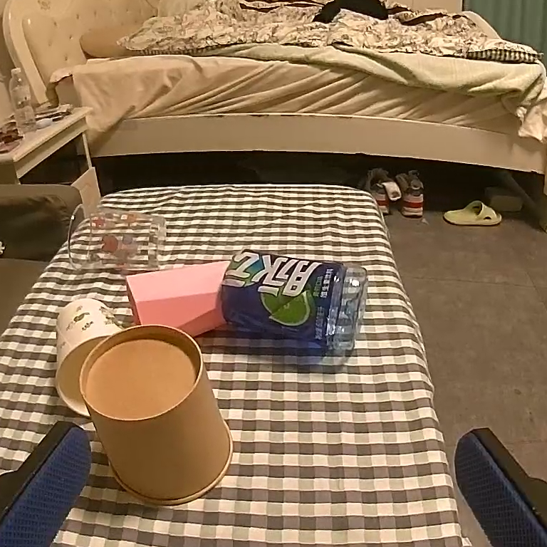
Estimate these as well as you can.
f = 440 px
Question: If a spotlight sweeping sideways lit the white paper cup at pixel (87, 322) first and then the bottle at pixel (308, 303), which way was it moving, right or left?
Answer: right

Question: To give the bottle at pixel (308, 303) more sideways clearance from the brown paper cup at pixel (146, 389), which way should the bottle at pixel (308, 303) be slid in the image, left or right?
Answer: right

